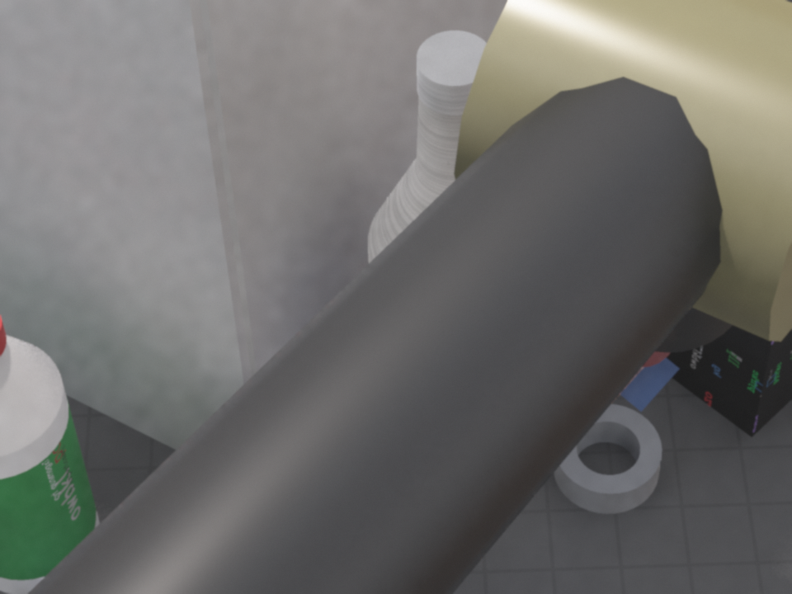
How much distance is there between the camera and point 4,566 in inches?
38.94

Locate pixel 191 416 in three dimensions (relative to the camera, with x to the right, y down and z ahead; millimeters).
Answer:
(-101, 59, 1022)

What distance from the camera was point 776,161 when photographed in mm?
588

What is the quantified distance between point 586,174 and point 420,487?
118 mm

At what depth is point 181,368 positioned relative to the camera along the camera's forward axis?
3.249ft

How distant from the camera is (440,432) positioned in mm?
508

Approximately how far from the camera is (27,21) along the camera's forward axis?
83.7 centimetres

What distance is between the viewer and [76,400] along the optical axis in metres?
1.080

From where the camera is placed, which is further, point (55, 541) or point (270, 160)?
point (55, 541)

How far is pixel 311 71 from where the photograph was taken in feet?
2.900

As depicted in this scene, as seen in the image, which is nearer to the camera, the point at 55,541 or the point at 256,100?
the point at 256,100

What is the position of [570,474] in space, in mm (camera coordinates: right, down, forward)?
(87, 88, 1023)

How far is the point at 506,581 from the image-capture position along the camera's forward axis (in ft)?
3.312

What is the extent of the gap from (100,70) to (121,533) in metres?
0.391

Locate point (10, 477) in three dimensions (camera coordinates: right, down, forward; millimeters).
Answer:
(-173, 81, 927)

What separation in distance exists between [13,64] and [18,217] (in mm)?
116

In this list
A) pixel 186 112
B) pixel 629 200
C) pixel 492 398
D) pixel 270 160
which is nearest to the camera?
pixel 492 398

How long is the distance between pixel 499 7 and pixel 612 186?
0.504 m

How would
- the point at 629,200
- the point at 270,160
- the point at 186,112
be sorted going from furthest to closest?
the point at 270,160 > the point at 186,112 > the point at 629,200

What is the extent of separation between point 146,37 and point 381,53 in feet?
0.561

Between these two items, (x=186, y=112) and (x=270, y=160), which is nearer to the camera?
(x=186, y=112)

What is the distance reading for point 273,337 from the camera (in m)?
0.968

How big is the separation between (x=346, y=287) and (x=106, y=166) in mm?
350
